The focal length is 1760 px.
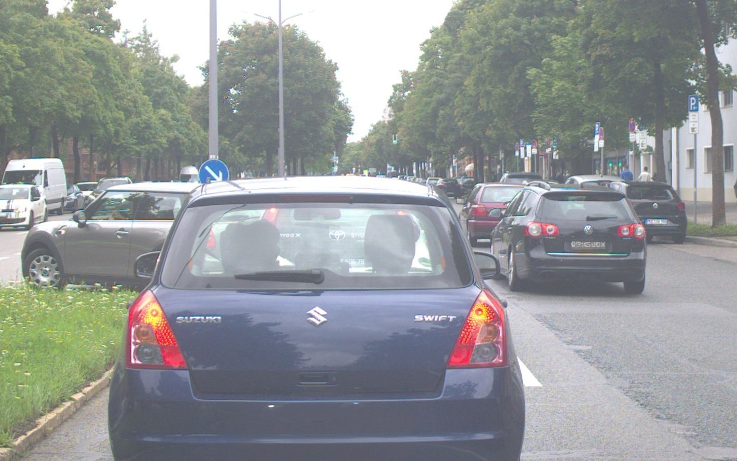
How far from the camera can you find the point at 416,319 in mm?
6823

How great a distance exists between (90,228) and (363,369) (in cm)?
1541

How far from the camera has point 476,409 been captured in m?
6.75

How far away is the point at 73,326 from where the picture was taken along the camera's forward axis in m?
13.5

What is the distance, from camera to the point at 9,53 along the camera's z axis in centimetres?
6403

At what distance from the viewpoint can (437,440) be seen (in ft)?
21.9

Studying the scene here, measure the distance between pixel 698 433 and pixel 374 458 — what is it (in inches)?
164

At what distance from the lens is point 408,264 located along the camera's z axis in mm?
7108

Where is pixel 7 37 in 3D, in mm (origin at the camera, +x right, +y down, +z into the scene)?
(-13133, -6948, 64105)

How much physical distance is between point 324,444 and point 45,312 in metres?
8.79

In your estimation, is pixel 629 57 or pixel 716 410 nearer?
pixel 716 410

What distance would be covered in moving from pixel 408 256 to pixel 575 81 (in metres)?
53.1

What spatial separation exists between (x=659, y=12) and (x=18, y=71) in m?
30.5

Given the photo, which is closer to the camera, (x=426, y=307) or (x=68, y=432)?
(x=426, y=307)

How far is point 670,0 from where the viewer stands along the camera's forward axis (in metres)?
41.0

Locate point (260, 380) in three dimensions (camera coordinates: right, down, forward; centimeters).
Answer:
(-41, 57, 673)

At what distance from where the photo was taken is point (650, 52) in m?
46.7

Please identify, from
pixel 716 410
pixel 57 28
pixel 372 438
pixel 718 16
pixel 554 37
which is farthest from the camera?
pixel 57 28

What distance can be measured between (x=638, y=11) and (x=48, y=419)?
111 ft

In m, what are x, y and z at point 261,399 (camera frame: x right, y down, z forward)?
(-0.41, 0.65, 6.81)

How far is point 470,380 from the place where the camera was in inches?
268

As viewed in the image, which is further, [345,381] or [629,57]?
[629,57]

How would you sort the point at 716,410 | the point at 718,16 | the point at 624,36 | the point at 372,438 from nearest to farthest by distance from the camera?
the point at 372,438 → the point at 716,410 → the point at 718,16 → the point at 624,36
